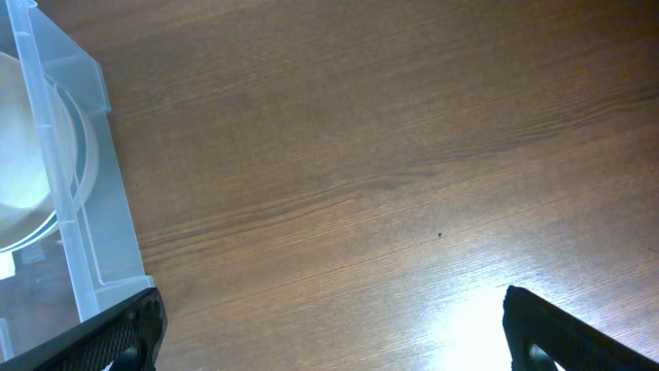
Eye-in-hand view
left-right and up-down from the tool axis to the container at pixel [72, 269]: Left 20 centimetres, then down 10 centimetres
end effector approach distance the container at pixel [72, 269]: 13 centimetres
